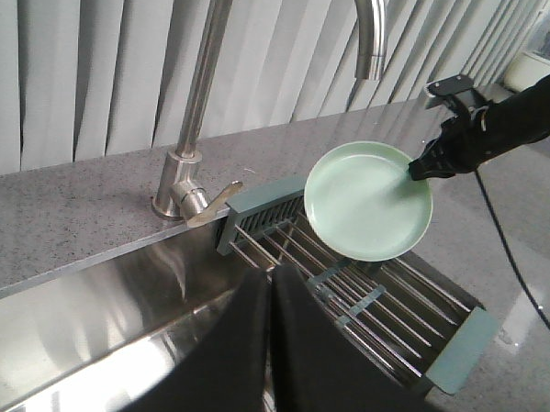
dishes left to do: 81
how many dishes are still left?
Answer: 81 dishes
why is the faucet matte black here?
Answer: It isn't black, the faucet is a silver metal one.
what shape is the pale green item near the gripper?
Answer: round, like a disc
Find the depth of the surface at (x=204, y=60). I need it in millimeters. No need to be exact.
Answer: 489mm
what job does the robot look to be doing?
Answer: It seems to be handling a plate at the rack over the sink.
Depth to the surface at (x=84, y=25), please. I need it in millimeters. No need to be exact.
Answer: 521mm
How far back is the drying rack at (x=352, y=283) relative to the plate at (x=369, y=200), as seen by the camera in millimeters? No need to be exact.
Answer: 127mm
